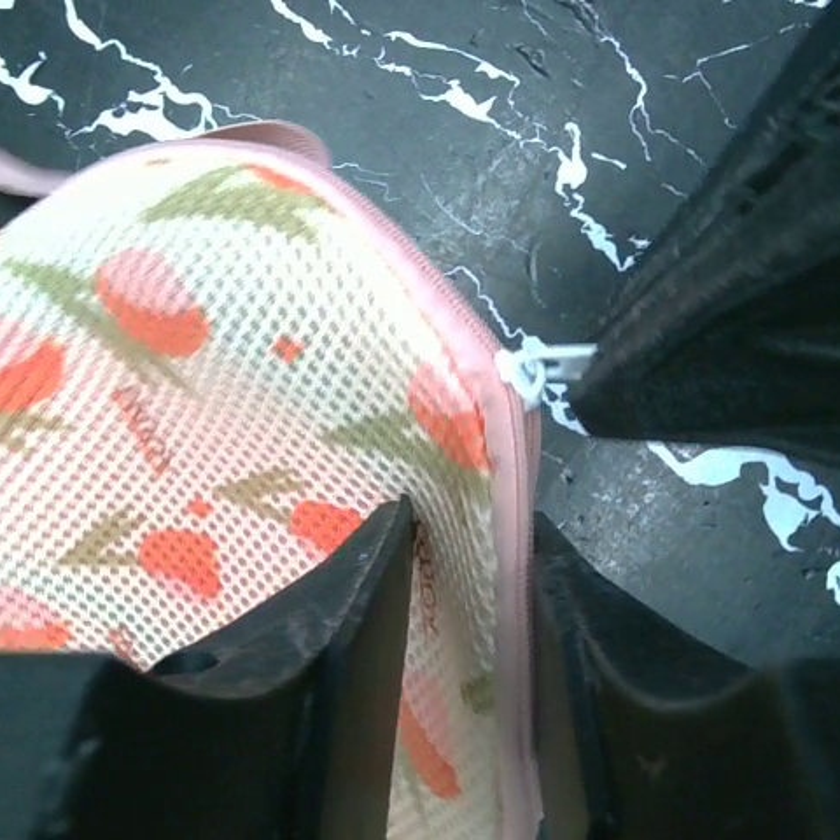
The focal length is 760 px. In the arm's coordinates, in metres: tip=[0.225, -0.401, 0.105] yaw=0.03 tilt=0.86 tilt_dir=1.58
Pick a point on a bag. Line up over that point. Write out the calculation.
Bag: at (97, 403)
Where the gripper would land: (463, 522)
Offset right in the image: about -0.076 m
Offset up in the image: about 0.023 m
Image right, in the arm's axes = (cos(yaw), sin(yaw)) = (cos(0.03), sin(0.03)) = (1.000, 0.030)
Image up, in the arm's axes = (-sin(yaw), cos(yaw)) = (-0.030, 1.000)
Move = offset right * image right + offset up * image up = -0.076 * (1.000, 0.030) + 0.023 * (-0.030, 1.000) = (-0.077, 0.021) m
New position = tip + move = (0.225, -0.401) + (-0.077, 0.021) = (0.148, -0.380) m
Length of the move = sqrt((-0.077)^2 + 0.021^2) = 0.080 m
Already lined up (within 0.02 m)? 0.080 >= 0.02, so no
